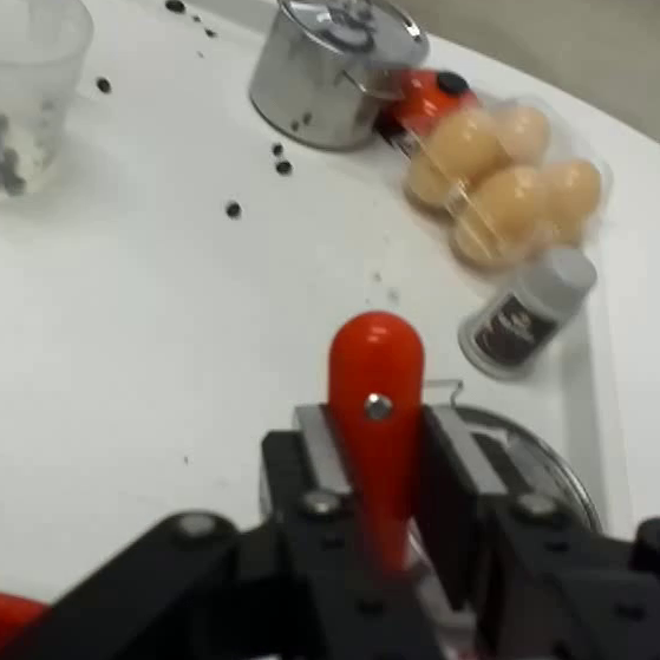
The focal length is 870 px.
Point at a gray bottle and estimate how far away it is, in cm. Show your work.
Pixel: (524, 313)
Opposite edges: (475, 365), (586, 256)
Size in pixels = √((586 - 475)² + (365 - 256)²) = 156 px
Actual size ≈ 7.7 cm
Depth = focal length · actual size / size in pixels = 870 · 7.7 / 156 = 42.9 cm
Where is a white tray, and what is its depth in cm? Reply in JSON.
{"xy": [119, 255], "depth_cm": 42.8}
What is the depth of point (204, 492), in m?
0.360
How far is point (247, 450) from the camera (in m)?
0.379
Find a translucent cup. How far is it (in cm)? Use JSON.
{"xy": [1, 66], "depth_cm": 36.7}
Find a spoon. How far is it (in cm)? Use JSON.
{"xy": [377, 353], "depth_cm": 16.4}
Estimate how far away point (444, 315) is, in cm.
47.7
